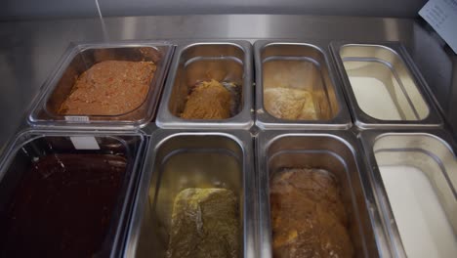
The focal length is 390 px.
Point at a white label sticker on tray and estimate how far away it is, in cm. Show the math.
Location: (84, 143)
Opposite edges: (70, 139), (99, 146)
Size in the image = √((99 - 70)² + (146 - 139)²) = 30 px
Real size ≈ 3.7 cm
Depth = focal length · real size / size in the image = 390 · 3.7 / 30 = 48.1 cm
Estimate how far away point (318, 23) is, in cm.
63.4
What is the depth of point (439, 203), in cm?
47.2
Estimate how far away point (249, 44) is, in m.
0.593
